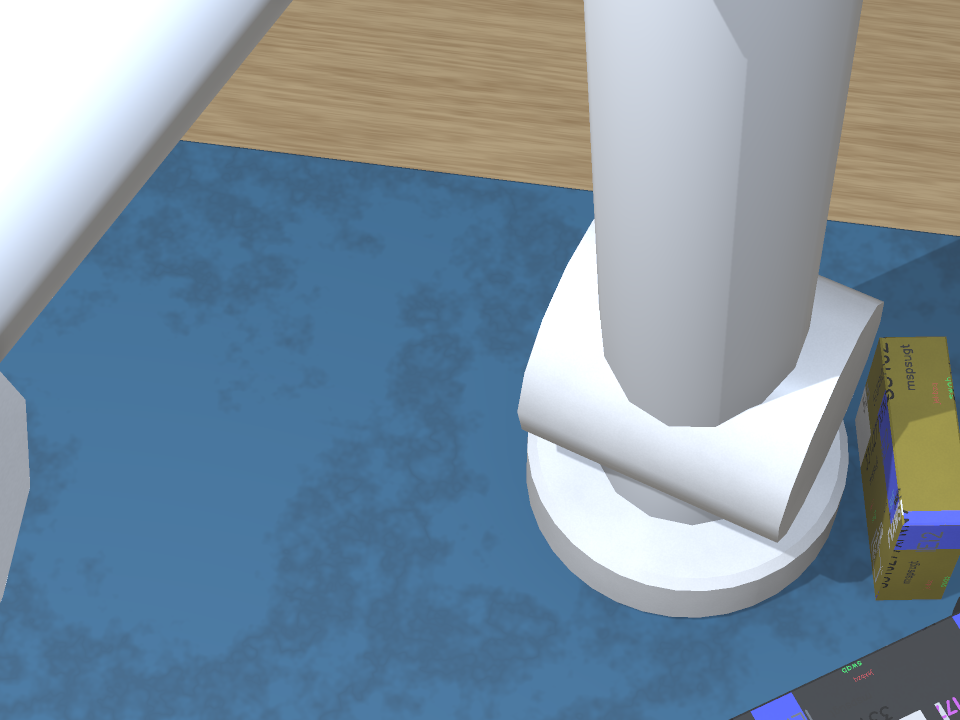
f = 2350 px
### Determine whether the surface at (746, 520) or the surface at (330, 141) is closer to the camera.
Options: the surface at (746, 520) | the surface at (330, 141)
the surface at (746, 520)

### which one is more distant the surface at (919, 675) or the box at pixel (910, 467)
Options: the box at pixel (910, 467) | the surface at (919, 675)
the box at pixel (910, 467)

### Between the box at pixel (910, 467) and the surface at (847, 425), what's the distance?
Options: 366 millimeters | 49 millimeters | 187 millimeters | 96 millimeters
96 millimeters

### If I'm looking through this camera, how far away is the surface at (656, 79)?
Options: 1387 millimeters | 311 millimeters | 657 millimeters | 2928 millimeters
657 millimeters

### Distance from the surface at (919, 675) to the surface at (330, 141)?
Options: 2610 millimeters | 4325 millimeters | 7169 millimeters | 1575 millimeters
1575 millimeters

